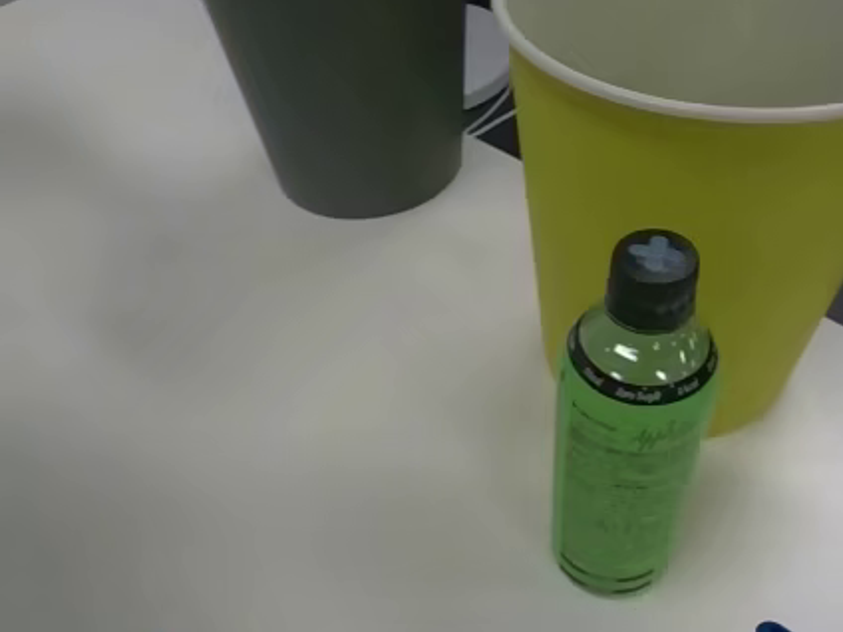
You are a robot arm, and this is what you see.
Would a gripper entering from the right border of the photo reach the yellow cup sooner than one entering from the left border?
Yes.

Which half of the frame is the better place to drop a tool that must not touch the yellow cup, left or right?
Left.

